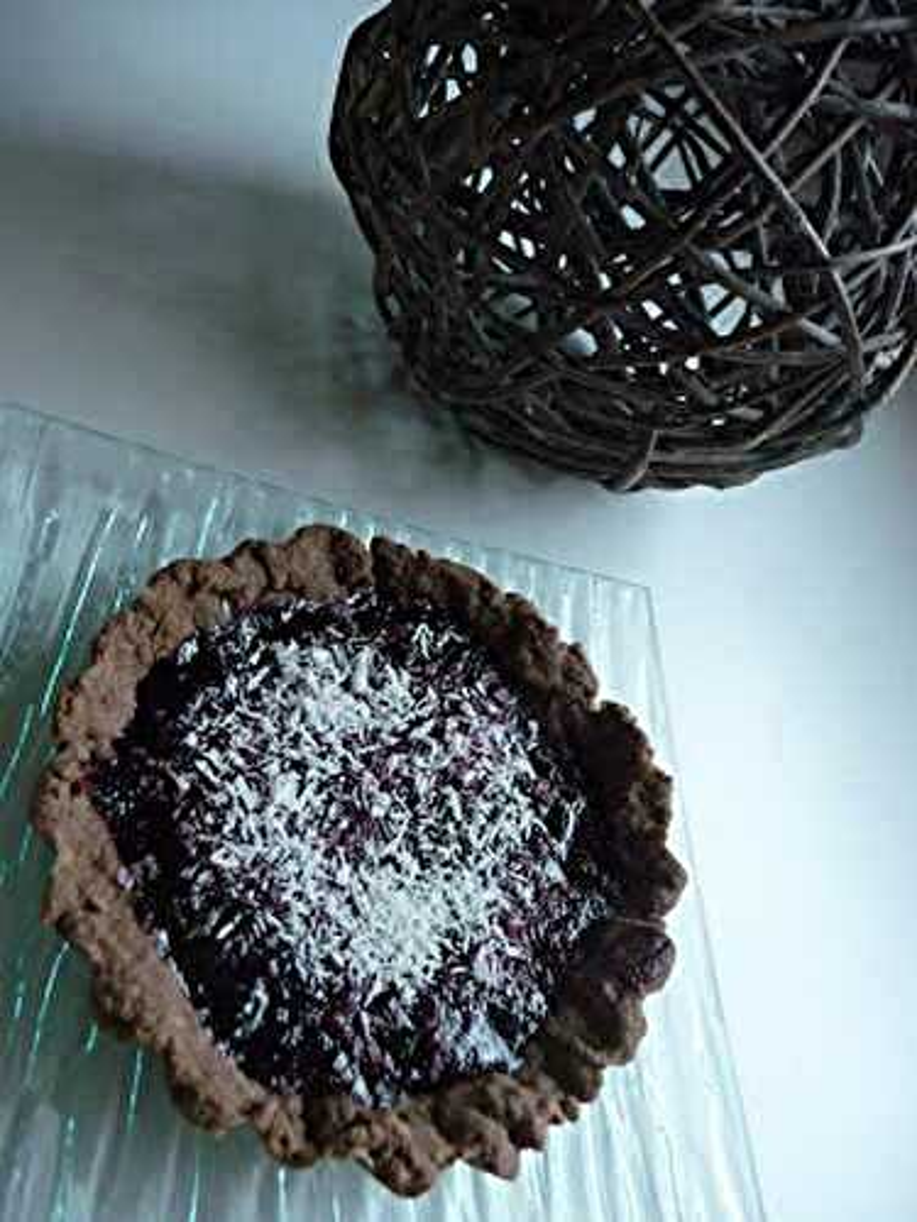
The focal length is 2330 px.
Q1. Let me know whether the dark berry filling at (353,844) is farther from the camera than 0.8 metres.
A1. No

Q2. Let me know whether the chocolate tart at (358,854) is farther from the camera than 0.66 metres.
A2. No

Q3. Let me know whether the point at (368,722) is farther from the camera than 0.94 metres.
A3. No

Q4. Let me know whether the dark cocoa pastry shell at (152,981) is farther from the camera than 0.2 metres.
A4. Yes

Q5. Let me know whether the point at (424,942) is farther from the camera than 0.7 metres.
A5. No

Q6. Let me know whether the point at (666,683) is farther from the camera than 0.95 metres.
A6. No

